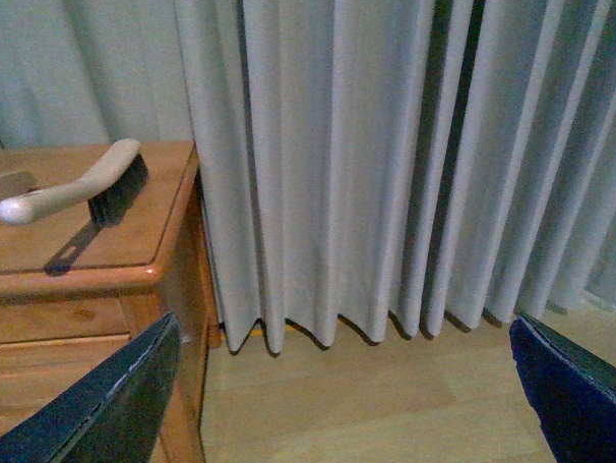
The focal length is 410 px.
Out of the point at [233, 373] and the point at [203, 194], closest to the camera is the point at [203, 194].
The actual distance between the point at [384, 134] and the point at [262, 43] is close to 10.8 inches.
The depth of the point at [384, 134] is 30.2 inches.
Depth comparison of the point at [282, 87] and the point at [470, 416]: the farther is the point at [470, 416].
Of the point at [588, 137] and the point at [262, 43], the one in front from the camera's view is the point at [262, 43].
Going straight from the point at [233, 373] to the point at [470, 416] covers 20.6 inches.
